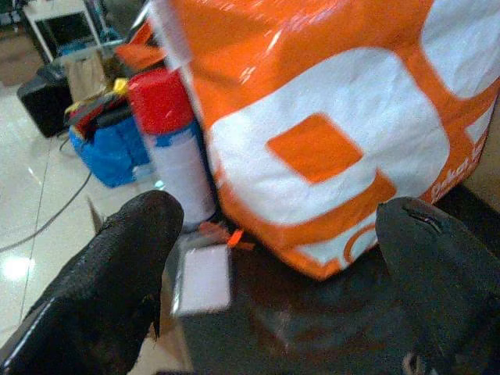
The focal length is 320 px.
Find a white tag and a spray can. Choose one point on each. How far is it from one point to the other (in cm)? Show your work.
White tag: at (201, 291), depth ≈ 34.0 cm
Spray can: at (158, 98), depth ≈ 31.3 cm
Difference across the image ≈ 20.2 cm
Depth difference = 34.0 − 31.3 = 2.7 cm
Total distance = √(difference across the image² + depth difference²) = √(20.2² + 2.7²) = 20.4 cm
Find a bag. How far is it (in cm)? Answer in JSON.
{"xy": [342, 107], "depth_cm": 23.8}
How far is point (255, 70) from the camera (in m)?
0.22
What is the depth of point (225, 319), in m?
0.32
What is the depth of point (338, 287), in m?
0.32
